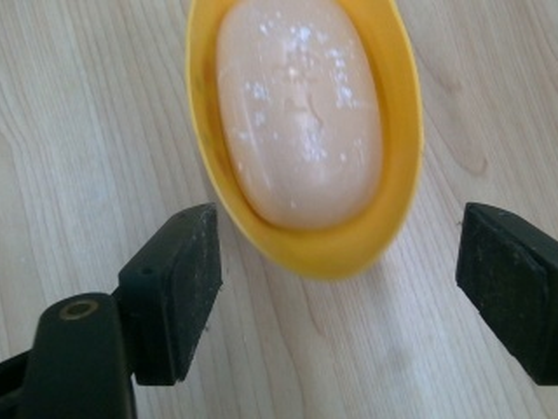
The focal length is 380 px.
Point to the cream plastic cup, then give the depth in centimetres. I can't tell, because I don't see any cream plastic cup.
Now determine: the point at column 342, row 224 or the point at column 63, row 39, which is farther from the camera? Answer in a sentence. My answer is the point at column 63, row 39.
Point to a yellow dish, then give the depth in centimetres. column 307, row 250, 13.3 cm
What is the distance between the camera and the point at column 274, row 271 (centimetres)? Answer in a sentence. I'd estimate 17.6 cm.
